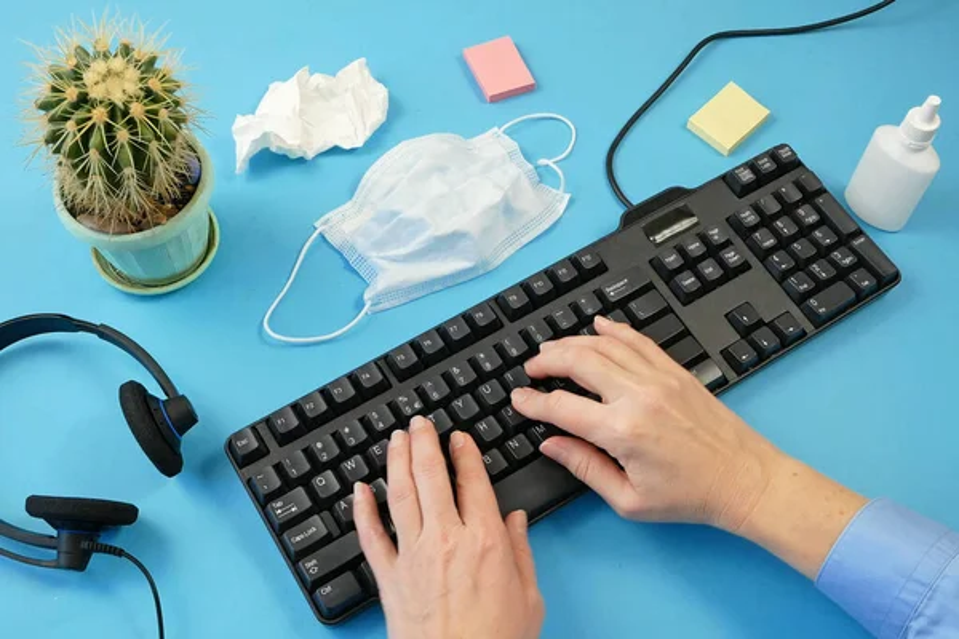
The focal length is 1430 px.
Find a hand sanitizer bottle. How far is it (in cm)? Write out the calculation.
Pixel: (897, 170)
Endpoints: (868, 222), (935, 96)
Size in the image = sqrt((935 - 868)^2 + (222 - 96)^2) = 143 px
Actual size ≈ 10.0 cm
Distance from the camera = focal length * actual size / size in the image = 1430 * 10.0 / 143 = 100.0 cm
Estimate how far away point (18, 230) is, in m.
1.003
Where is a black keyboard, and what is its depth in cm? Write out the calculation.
Pixel: (472, 361)
Endpoints: (261, 510), (846, 213)
Size in the image = sqrt((846 - 261)^2 + (510 - 213)^2) = 656 px
Actual size ≈ 44.1 cm
Distance from the camera = focal length * actual size / size in the image = 1430 * 44.1 / 656 = 96.1 cm
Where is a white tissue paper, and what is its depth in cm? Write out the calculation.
Pixel: (314, 114)
Endpoints: (235, 139), (387, 91)
Size in the image = sqrt((387 - 235)^2 + (139 - 91)^2) = 159 px
Actual size ≈ 11.6 cm
Distance from the camera = focal length * actual size / size in the image = 1430 * 11.6 / 159 = 104.3 cm
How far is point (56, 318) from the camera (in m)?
0.946
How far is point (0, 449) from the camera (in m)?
0.931
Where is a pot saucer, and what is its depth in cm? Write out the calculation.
Pixel: (165, 286)
Endpoints: (109, 283), (218, 248)
Size in the image = sqrt((218 - 109)^2 + (283 - 248)^2) = 114 px
Actual size ≈ 7.8 cm
Distance from the camera = focal length * actual size / size in the image = 1430 * 7.8 / 114 = 97.8 cm
